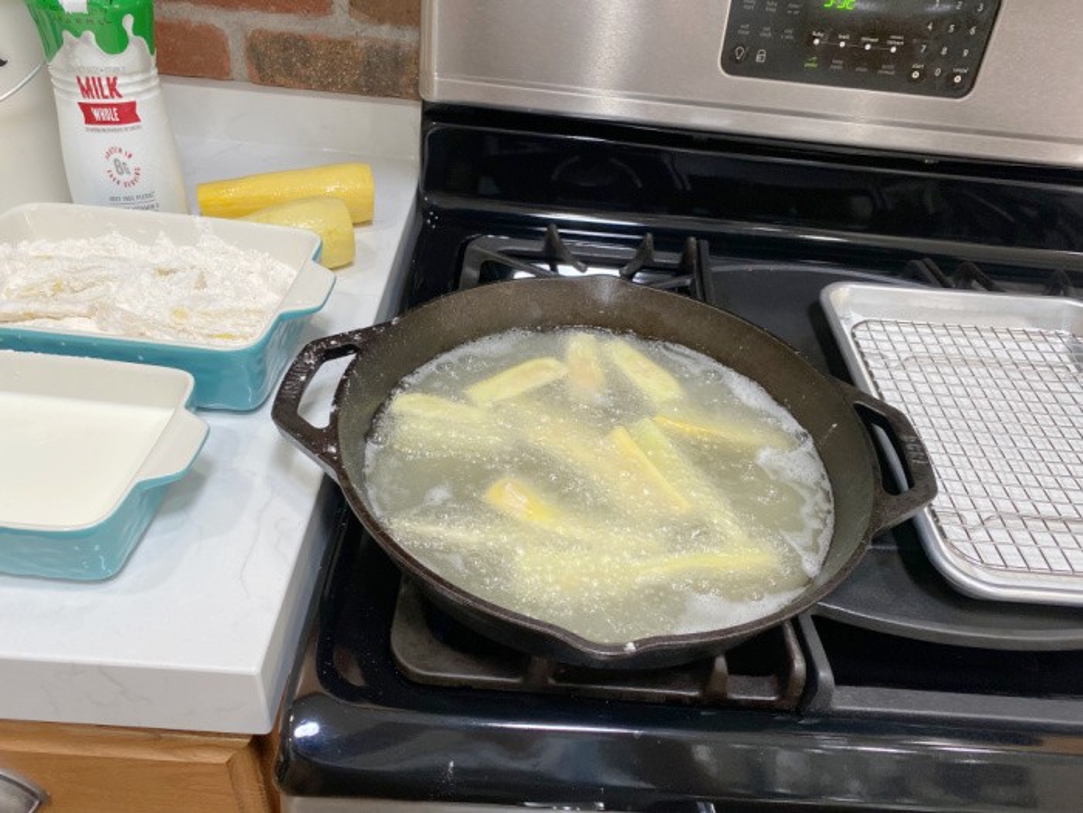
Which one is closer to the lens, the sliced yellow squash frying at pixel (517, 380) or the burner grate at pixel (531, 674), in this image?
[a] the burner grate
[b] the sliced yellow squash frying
a
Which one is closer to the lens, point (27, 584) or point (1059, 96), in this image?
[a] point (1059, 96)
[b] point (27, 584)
b
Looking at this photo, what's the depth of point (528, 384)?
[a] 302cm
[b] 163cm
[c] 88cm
c
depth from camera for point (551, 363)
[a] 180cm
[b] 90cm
b
